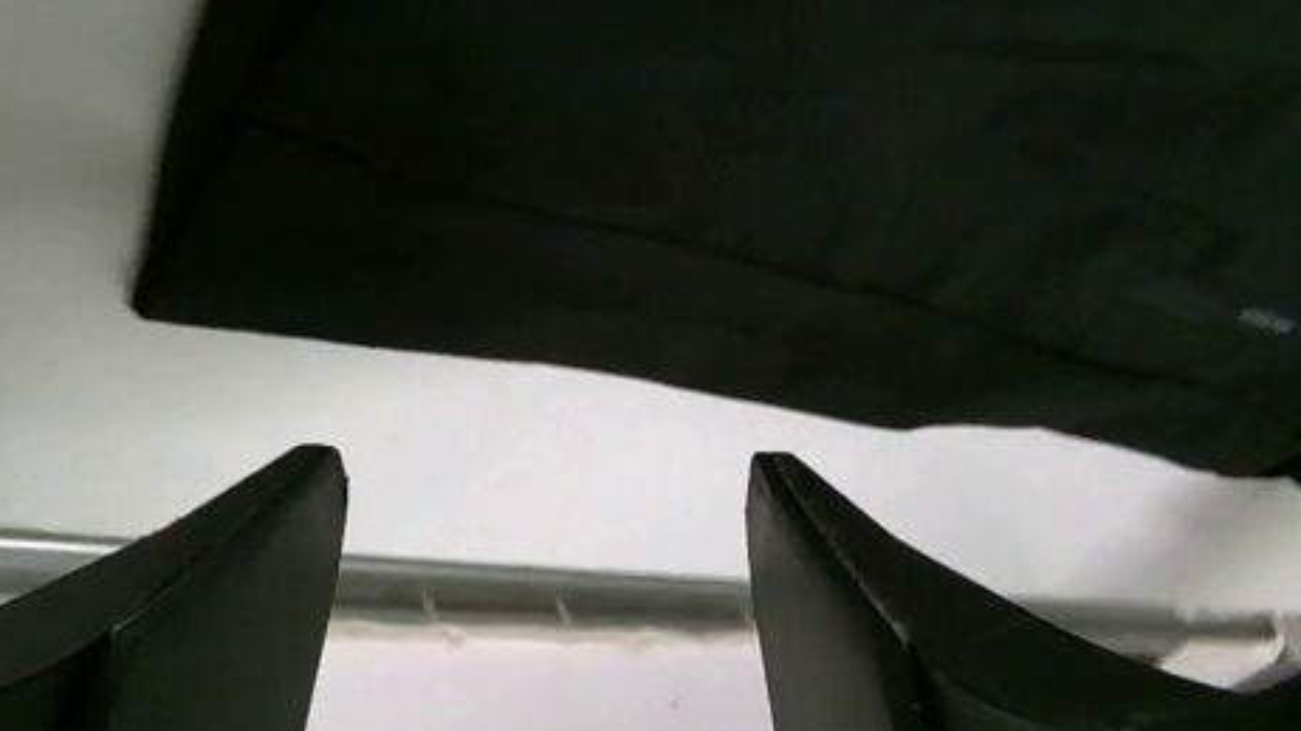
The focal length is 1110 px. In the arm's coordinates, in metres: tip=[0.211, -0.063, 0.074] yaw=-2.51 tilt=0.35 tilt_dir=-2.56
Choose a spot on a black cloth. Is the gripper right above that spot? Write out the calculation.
Black cloth: at (898, 43)
Spot straight below the gripper: (421, 167)
Gap right in the picture ≈ 0.087 m
Gap up in the picture ≈ 0.006 m
Picture right, in the arm's axes = (cos(yaw), sin(yaw)) = (cos(-2.51), sin(-2.51)) = (-0.807, -0.590)
Picture up, in the arm's axes = (-sin(yaw), cos(yaw)) = (0.590, -0.807)
Move = gap right · picture right + gap up · picture up = 0.087 · (-0.807, -0.590) + 0.006 · (0.590, -0.807) = (-0.067, -0.056) m
New position = tip + move = (0.211, -0.063) + (-0.067, -0.056) = (0.144, -0.119) m
Length of the move = √((-0.067)² + (-0.056)²) = 0.087 m
Lined up (within 0.02 m)? 0.087 ≥ 0.02, so no
